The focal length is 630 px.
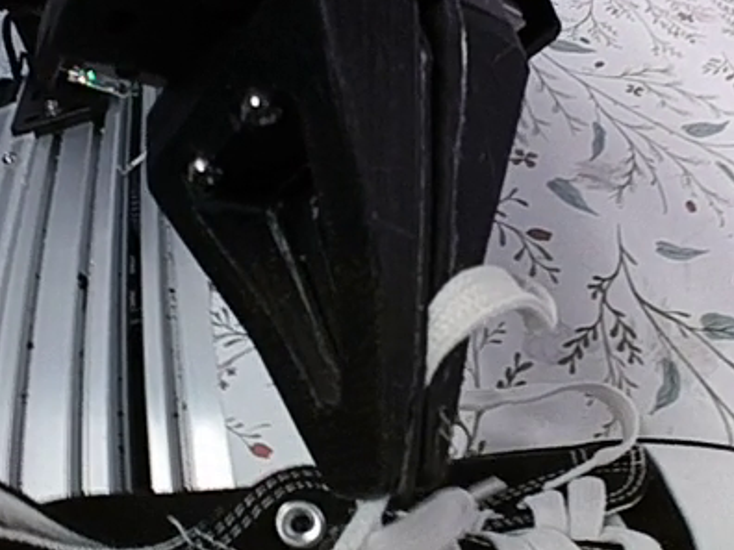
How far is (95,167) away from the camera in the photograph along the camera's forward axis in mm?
346

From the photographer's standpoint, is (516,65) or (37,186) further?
(37,186)

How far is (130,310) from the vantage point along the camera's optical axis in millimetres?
276

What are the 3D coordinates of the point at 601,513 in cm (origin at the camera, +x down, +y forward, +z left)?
(6.1, 14.7, -6.1)

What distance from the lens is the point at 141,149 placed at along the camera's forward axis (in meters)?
0.356

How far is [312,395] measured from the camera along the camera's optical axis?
9.9cm

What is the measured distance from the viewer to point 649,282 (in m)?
0.262

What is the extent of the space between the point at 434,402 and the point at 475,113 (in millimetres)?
45

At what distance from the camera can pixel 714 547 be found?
0.481 feet

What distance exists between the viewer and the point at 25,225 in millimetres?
318

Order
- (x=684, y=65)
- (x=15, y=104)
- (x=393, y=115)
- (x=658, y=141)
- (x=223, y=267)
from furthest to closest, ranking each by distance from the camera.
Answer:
(x=15, y=104)
(x=684, y=65)
(x=658, y=141)
(x=223, y=267)
(x=393, y=115)

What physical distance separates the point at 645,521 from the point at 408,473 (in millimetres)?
95

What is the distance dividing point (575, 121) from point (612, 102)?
0.033 m

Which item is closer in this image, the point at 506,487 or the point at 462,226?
the point at 462,226

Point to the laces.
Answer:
(480, 313)

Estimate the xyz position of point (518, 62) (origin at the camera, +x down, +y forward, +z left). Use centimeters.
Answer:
(-3.8, 10.7, -2.8)

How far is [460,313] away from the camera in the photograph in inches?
3.59

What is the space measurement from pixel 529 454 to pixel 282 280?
105 mm
